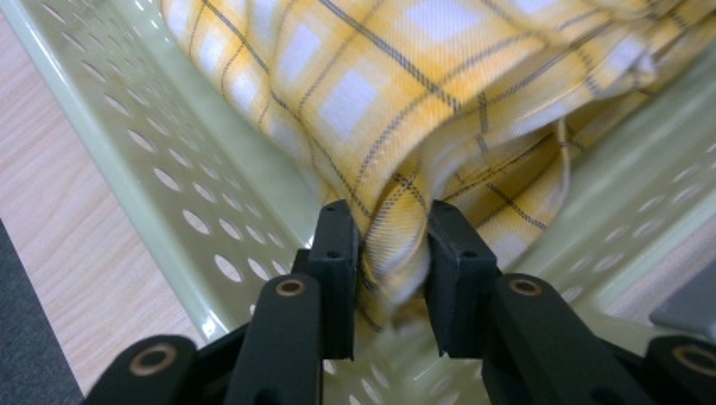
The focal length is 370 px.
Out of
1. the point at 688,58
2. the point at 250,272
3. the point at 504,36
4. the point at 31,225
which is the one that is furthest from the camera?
the point at 31,225

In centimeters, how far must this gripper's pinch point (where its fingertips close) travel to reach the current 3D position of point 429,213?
2.4

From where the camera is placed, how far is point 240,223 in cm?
11.7

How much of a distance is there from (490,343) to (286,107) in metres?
0.07

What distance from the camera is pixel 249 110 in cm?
13.0

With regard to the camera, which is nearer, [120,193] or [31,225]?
[120,193]

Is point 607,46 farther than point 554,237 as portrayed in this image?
No

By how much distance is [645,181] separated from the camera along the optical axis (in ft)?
0.45

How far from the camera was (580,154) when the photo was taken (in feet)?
0.46

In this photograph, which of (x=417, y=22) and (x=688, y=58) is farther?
(x=688, y=58)

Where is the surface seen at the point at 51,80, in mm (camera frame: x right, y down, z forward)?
(-78, -31, 93)

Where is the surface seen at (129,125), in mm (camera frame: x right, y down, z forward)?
(-63, -21, 101)

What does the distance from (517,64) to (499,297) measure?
0.05m

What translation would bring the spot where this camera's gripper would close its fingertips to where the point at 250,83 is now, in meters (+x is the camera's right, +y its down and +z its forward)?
(-0.047, -0.049, 0.015)

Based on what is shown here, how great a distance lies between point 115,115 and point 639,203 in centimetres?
16.7

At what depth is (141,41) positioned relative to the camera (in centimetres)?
19.5

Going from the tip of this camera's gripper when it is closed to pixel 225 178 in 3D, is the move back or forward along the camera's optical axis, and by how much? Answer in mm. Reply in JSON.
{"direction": "forward", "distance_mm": 27}

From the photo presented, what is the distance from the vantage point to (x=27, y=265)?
6.99 inches

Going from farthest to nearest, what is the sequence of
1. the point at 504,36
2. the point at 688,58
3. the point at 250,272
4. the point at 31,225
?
the point at 31,225 → the point at 688,58 → the point at 250,272 → the point at 504,36

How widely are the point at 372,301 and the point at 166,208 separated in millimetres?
53

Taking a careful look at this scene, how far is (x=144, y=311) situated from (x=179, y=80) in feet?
0.37

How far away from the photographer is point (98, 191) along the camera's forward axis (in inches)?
7.08

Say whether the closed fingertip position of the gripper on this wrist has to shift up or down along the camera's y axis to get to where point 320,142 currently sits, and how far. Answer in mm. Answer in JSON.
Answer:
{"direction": "up", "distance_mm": 23}

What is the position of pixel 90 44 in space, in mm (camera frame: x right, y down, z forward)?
(-91, -54, 124)

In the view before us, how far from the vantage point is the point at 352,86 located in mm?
83

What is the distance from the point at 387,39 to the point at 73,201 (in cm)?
18.3

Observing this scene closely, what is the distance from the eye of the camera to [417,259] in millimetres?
84
